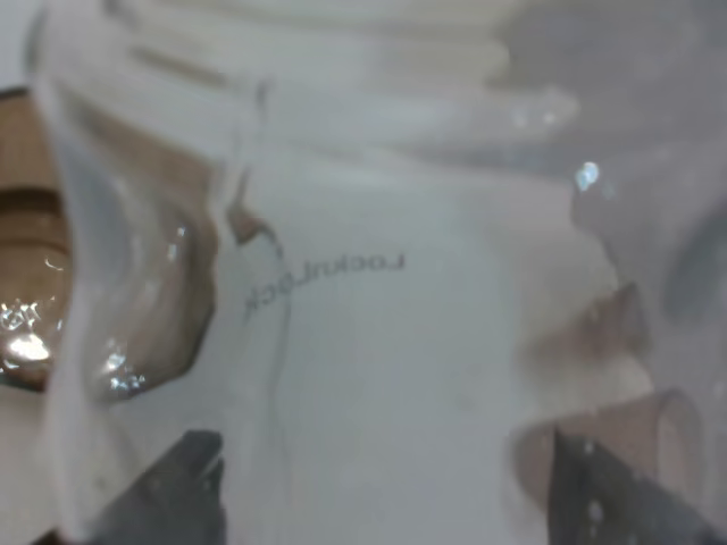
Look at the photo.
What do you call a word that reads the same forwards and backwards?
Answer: A palindrome
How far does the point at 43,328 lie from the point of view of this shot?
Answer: 23.6 cm
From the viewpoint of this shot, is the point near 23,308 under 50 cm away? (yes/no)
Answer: yes
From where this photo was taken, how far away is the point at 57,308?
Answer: 24.0 cm
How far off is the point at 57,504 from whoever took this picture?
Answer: 23.2 cm
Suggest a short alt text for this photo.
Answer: Blurry close-up of a clear LocknLock container
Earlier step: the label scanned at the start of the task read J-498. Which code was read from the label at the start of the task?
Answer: J-498
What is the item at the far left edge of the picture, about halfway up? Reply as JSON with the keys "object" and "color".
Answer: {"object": "shiny rounded item, partly out of view", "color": "brown"}
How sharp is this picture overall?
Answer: Soft and blurry
